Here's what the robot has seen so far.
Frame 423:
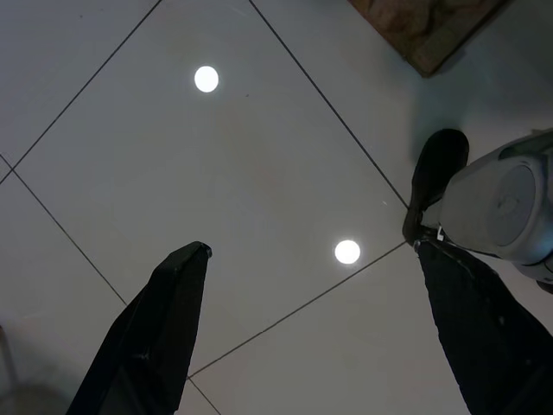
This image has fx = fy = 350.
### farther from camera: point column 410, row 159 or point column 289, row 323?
Point column 289, row 323.

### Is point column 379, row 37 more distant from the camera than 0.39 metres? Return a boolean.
True

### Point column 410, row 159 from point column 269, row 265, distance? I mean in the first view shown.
0.31 metres.

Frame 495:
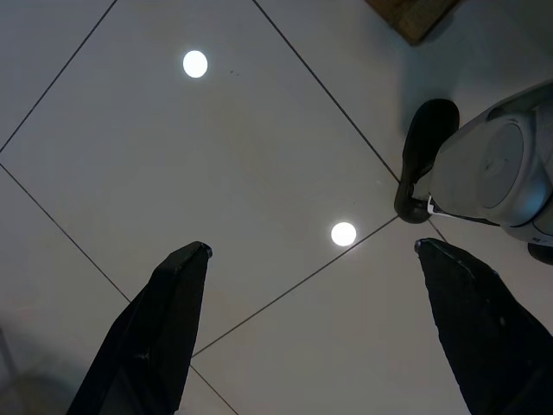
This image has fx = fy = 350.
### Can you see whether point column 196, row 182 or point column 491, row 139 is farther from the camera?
Point column 196, row 182.

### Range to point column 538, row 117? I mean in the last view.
0.20 metres.

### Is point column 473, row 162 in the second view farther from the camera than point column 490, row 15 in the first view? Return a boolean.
False

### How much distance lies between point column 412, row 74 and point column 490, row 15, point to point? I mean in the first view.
0.12 metres.

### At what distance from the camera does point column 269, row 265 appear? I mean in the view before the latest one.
0.66 metres.

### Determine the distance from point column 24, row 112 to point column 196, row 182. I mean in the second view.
0.37 metres.

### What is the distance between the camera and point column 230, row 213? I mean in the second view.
0.65 metres.

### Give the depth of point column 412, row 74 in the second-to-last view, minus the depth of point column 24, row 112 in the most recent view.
-0.13 metres.

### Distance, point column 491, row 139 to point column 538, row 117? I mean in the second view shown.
0.04 metres.

